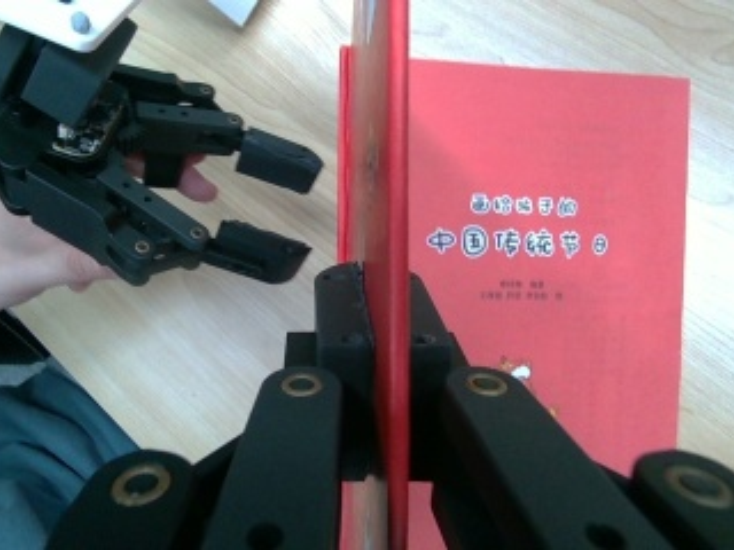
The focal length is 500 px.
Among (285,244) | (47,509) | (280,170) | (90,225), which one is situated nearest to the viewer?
(90,225)

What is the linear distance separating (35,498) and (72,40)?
1.110 feet

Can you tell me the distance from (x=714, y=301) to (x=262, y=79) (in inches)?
11.43

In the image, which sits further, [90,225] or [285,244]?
[285,244]

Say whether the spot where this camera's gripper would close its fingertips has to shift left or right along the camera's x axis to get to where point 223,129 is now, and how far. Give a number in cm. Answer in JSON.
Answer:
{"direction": "left", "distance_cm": 6.4}

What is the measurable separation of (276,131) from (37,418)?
0.996ft

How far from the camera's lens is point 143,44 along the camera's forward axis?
34.7 cm

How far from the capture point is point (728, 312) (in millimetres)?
268

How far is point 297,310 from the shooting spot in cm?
32.3

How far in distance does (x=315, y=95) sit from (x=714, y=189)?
226 mm

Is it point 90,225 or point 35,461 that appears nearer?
point 90,225

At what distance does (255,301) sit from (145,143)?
14.3 centimetres

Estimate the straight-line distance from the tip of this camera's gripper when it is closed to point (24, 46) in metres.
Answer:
0.140

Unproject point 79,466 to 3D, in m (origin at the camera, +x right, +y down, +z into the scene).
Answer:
(-0.225, 0.150, 0.370)

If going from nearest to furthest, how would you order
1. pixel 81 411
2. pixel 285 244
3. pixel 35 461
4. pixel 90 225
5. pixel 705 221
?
pixel 90 225
pixel 285 244
pixel 705 221
pixel 35 461
pixel 81 411

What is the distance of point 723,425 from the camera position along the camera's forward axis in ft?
0.885

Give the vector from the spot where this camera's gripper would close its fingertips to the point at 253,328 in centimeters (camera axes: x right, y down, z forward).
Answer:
(-7.6, 3.0, 21.9)

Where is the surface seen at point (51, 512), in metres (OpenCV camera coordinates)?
(-0.225, 0.170, 0.334)

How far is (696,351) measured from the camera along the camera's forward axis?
0.892 ft

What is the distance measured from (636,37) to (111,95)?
0.264 metres

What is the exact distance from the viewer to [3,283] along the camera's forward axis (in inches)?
8.56

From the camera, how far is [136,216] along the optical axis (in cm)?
18.6

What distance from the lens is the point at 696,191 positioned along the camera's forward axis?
27.0cm

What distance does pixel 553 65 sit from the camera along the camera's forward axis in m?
0.284

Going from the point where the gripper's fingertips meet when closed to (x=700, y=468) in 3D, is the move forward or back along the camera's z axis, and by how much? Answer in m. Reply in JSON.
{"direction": "back", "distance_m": 0.056}

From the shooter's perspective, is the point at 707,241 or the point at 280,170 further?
the point at 707,241

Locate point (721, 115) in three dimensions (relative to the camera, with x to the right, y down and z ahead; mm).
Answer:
(178, -81, 267)
